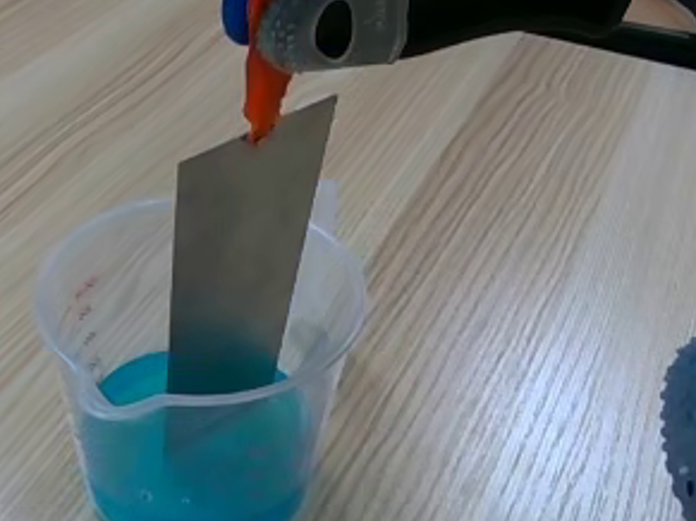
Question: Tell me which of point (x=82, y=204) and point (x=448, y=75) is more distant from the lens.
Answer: point (x=448, y=75)

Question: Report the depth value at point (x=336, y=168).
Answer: 48.2 centimeters

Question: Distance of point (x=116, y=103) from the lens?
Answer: 52.0 centimeters

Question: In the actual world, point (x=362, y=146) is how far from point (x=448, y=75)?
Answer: 10.2 centimeters

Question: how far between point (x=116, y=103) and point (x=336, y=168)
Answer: 13.4 centimeters

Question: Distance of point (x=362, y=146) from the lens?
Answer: 50.1 centimeters

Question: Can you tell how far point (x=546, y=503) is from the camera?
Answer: 32.5 centimeters

